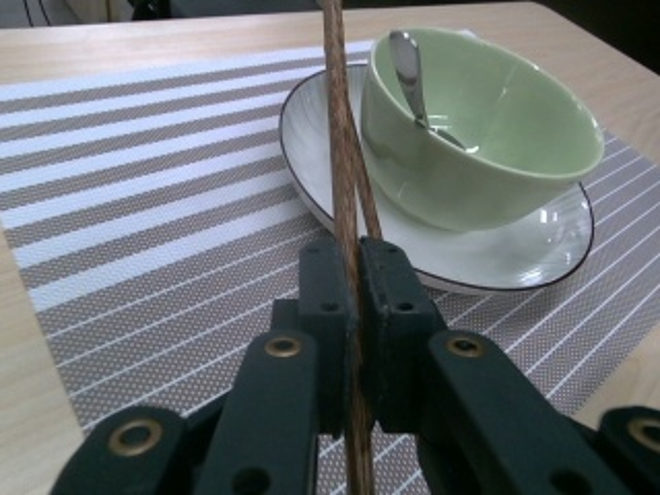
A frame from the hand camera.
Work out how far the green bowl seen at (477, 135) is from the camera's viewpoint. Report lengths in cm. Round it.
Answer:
28 cm
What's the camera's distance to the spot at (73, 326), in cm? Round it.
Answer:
17 cm
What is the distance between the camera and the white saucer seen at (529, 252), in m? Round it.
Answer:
0.25 m
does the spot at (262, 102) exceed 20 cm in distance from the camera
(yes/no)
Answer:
Yes
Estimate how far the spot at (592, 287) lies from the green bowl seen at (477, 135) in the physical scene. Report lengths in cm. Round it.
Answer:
11 cm
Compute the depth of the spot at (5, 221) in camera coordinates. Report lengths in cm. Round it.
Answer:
19 cm
